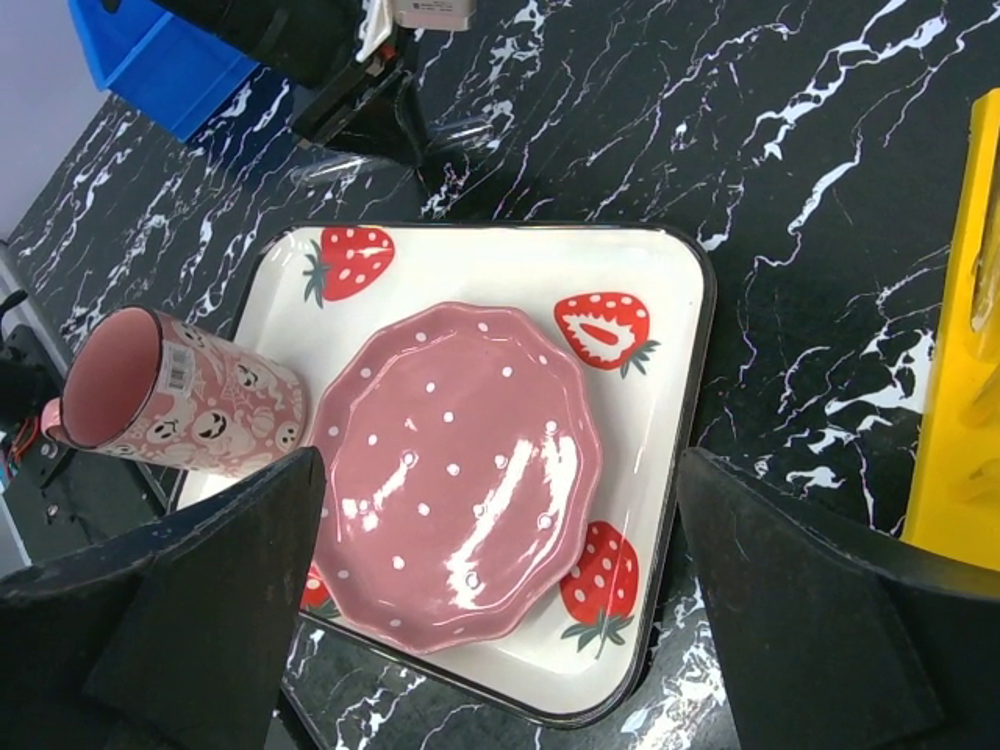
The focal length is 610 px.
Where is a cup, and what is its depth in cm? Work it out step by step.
Location: (161, 391)
Edges: (164, 464), (191, 326)
Span in the image = √((191 − 164)² + (464 − 326)²) = 141 px
True span ≈ 8.2 cm
Distance from the camera = focal length × true span / span in the image = 610 × 8.2 / 141 = 35.5 cm
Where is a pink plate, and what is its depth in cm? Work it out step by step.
Location: (457, 436)
Edges: (452, 303), (461, 642)
Span in the image = √((461 − 452)² + (642 − 303)²) = 339 px
True span ≈ 19.0 cm
Distance from the camera = focal length × true span / span in the image = 610 × 19.0 / 339 = 34.2 cm
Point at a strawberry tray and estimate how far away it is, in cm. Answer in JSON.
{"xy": [622, 296], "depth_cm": 35.0}
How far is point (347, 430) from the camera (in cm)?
39.5
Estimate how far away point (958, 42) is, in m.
0.315
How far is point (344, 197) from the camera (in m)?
0.482
